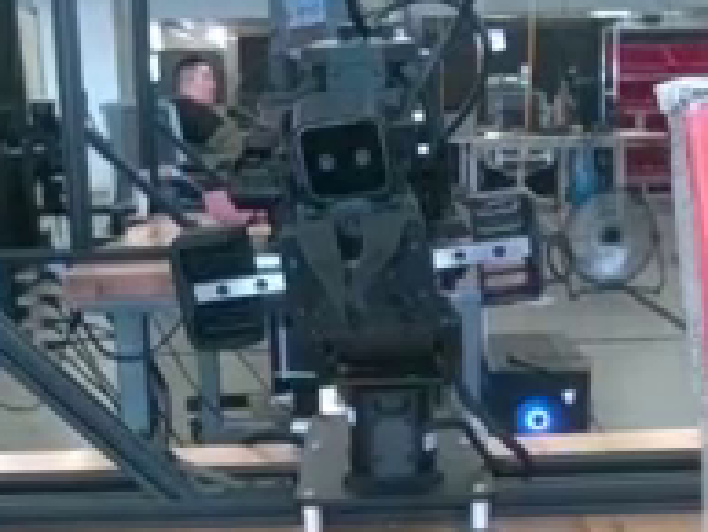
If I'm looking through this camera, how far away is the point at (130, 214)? 2.421 m
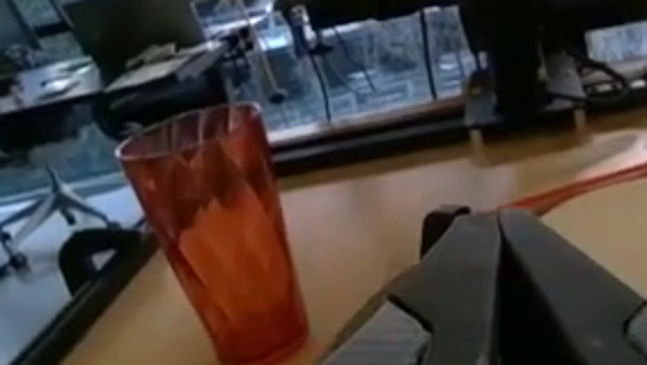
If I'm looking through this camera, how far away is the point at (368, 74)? 2.770 m
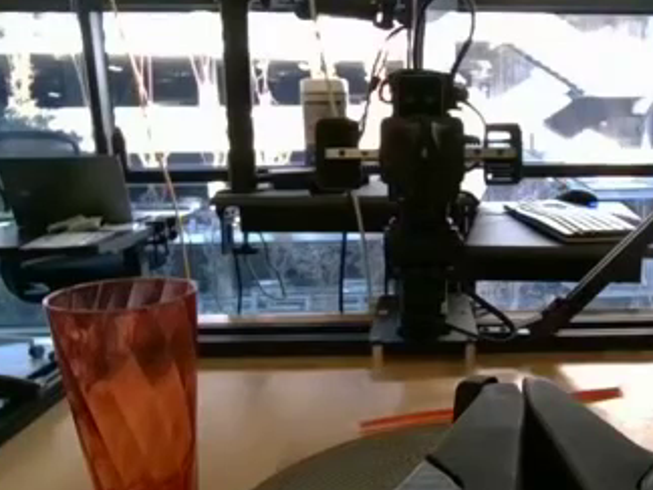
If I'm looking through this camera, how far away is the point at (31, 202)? 2.057 m
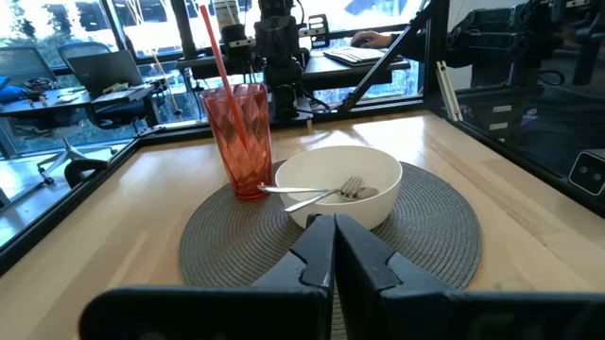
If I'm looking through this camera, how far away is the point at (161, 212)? 0.457 m
